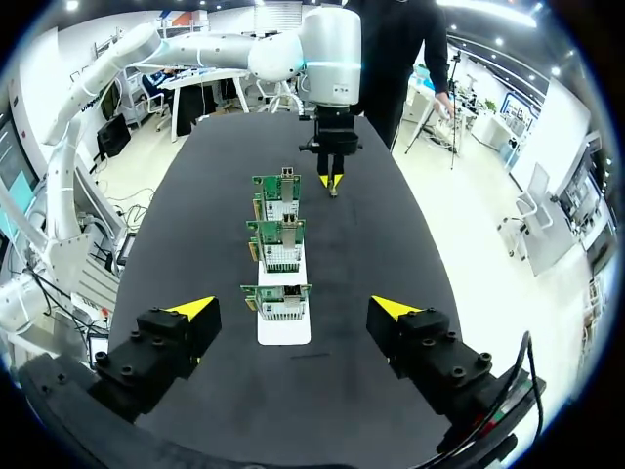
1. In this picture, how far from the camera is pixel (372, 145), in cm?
around 58.8 centimetres
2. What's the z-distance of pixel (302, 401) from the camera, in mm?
around 219 millimetres
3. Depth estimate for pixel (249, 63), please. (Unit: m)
around 0.227 metres
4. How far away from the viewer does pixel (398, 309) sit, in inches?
around 3.6 inches
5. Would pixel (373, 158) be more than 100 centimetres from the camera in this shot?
no
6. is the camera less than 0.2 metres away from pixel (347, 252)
no
